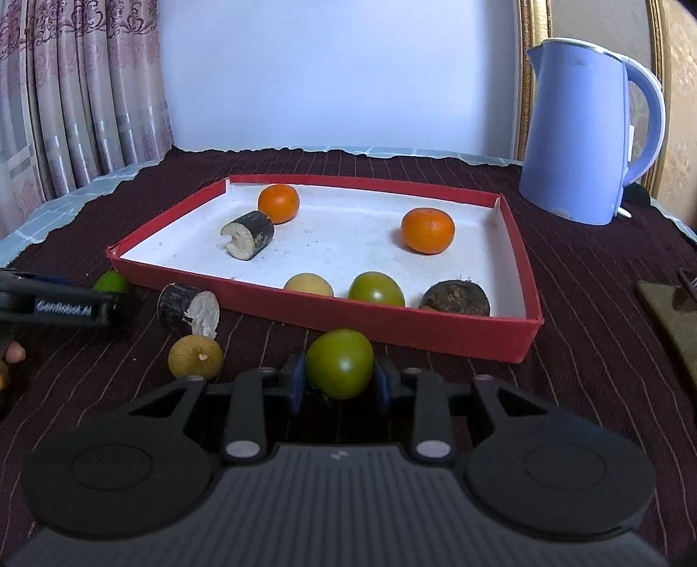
- the blue kettle z-depth: 30.3 cm
- more remote of the smooth green round fruit @ (340, 359) and the small yellow fruit @ (194, 355): the small yellow fruit
- estimated width of the smooth green round fruit @ (340, 359): 2.8 cm
